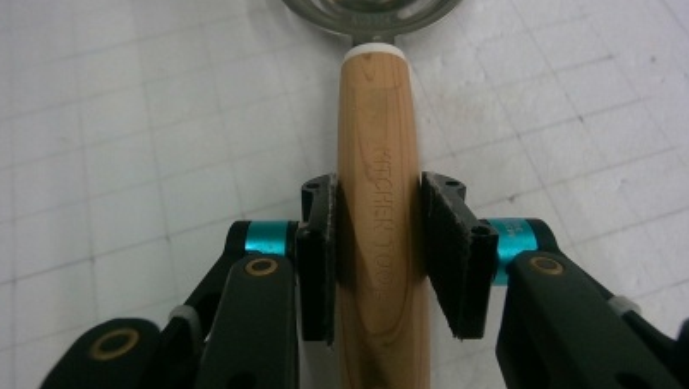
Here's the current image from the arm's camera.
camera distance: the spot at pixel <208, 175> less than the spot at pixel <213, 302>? no
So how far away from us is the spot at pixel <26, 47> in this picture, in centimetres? The spot at pixel <26, 47> lies at roughly 13.8 centimetres from the camera.
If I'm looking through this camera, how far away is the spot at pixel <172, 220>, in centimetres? From the lens, the spot at pixel <172, 220> is about 11.6 centimetres away.
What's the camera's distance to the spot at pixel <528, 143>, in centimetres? From the lens, the spot at pixel <528, 143> is about 12.4 centimetres away.
